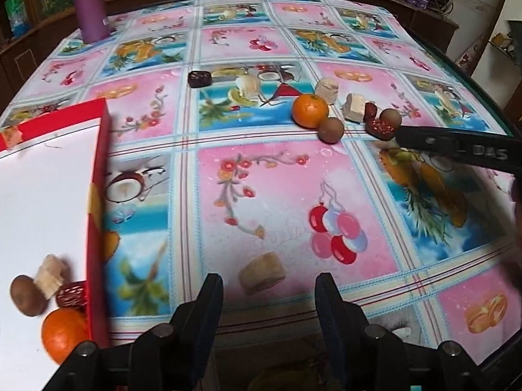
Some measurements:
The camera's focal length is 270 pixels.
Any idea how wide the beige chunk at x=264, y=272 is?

1.9 cm.

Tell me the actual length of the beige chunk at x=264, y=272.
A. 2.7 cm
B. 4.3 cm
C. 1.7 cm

A. 2.7 cm

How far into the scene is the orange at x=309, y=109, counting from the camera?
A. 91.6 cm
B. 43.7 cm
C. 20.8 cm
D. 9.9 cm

C. 20.8 cm

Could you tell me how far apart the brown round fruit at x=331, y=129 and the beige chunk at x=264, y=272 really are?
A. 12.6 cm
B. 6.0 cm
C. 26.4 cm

A. 12.6 cm

